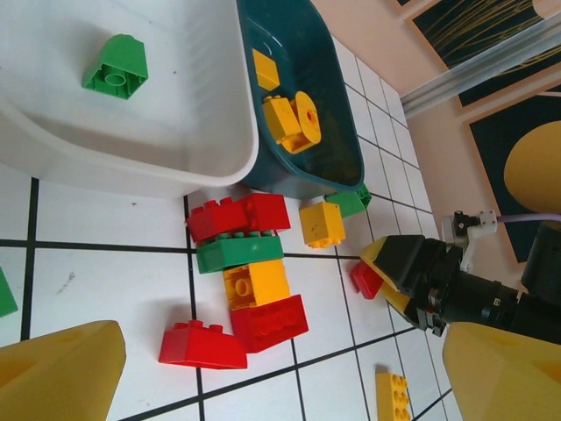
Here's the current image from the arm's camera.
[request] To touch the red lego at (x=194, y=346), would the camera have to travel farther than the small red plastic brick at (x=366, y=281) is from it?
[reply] no
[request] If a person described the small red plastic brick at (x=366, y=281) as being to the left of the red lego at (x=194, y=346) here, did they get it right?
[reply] no
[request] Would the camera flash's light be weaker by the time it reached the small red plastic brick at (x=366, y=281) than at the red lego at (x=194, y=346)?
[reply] yes
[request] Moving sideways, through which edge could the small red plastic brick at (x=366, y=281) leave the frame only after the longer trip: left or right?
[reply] left
